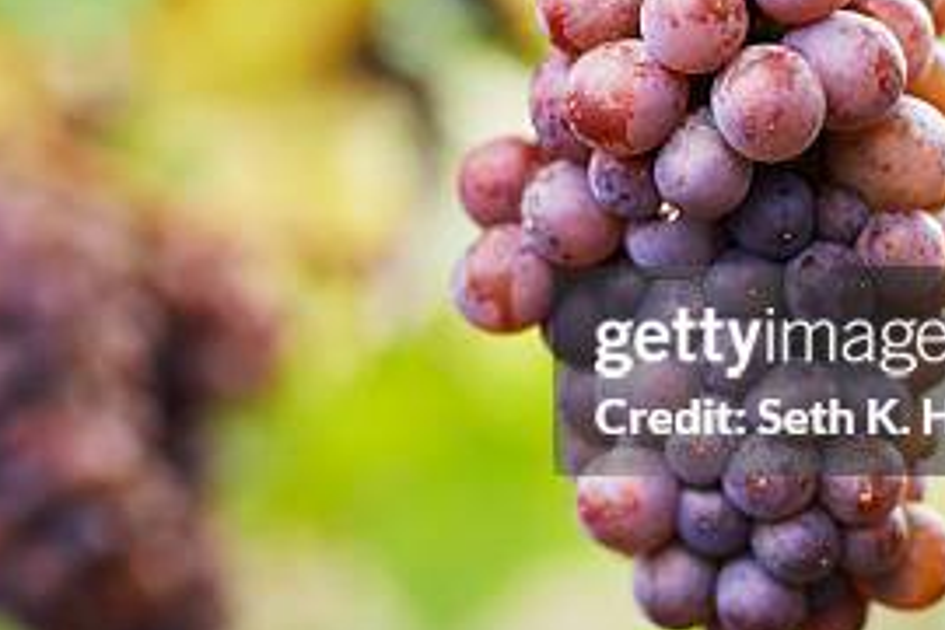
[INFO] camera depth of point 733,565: 15 in
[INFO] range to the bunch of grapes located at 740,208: 14 in
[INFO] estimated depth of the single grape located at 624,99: 14 in
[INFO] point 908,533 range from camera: 15 in
